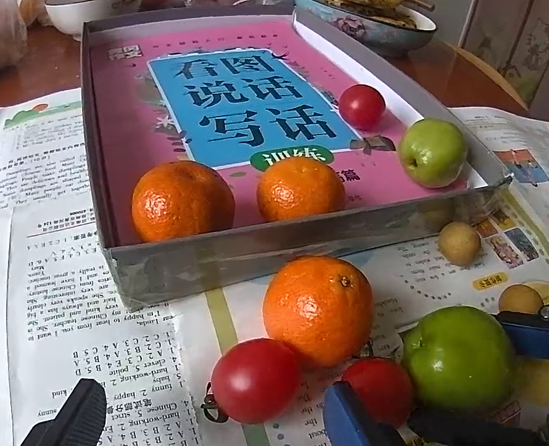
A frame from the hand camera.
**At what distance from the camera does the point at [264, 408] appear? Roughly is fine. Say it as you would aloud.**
one hundred thirteen millimetres

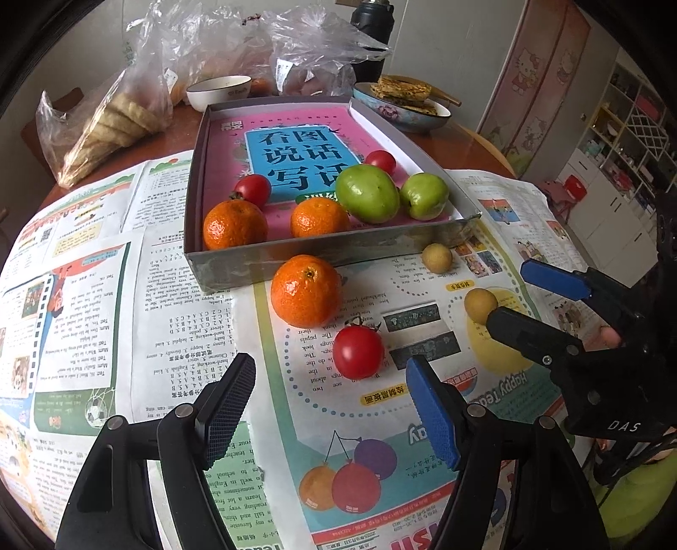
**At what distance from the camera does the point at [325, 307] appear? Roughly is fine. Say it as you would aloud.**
one hundred thirty-seven millimetres

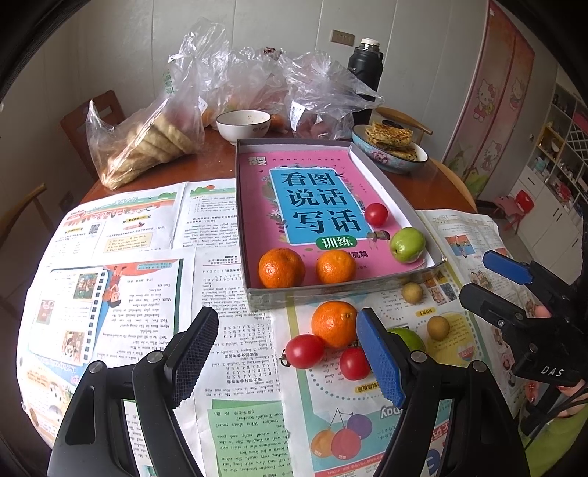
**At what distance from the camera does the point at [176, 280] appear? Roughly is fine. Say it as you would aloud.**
two hundred eighteen millimetres

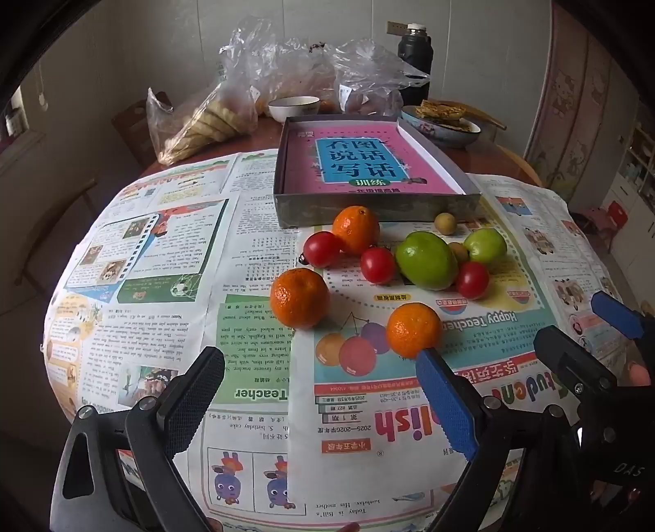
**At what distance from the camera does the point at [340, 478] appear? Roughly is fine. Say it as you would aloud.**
one hundred fourteen millimetres

